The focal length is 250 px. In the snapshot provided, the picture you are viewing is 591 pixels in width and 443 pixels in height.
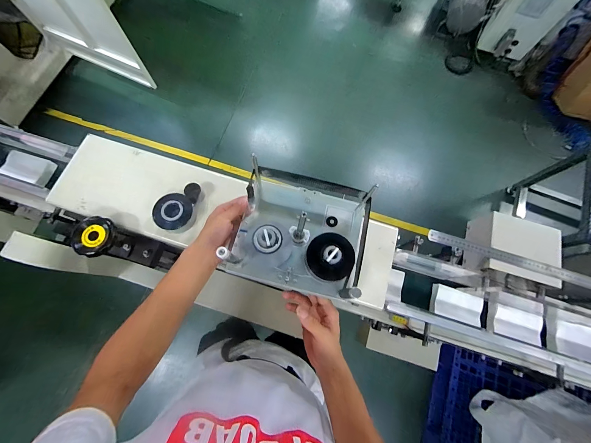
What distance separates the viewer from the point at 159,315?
40.3cm

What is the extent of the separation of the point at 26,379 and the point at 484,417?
2.850 m

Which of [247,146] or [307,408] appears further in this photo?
[247,146]

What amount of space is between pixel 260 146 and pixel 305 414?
197.4 centimetres

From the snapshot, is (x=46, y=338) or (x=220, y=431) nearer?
(x=220, y=431)

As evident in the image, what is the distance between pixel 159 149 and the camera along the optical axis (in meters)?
2.055

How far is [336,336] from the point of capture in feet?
1.372

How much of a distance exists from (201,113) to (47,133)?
3.952 ft

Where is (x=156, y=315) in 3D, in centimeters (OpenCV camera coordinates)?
(-22.0, 14.8, 40.2)

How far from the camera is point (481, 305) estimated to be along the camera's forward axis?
668 mm

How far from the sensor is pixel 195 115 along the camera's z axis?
224.8 cm

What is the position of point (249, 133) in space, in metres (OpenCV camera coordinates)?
(-0.385, -0.728, 2.111)

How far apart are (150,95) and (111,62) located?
12.83 inches

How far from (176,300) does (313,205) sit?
28.2 centimetres

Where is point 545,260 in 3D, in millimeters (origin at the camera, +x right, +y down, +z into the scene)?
(721, 112, 734)

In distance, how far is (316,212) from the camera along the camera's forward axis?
1.532ft

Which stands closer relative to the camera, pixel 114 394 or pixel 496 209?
pixel 114 394

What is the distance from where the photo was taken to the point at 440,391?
1395 millimetres

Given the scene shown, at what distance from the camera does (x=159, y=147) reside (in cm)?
207.3

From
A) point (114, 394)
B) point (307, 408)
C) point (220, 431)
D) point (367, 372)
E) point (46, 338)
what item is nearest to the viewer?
point (220, 431)

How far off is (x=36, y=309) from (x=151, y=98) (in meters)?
1.918

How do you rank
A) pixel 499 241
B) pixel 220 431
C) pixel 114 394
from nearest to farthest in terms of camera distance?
pixel 220 431, pixel 114 394, pixel 499 241

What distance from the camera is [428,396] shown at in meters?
1.436
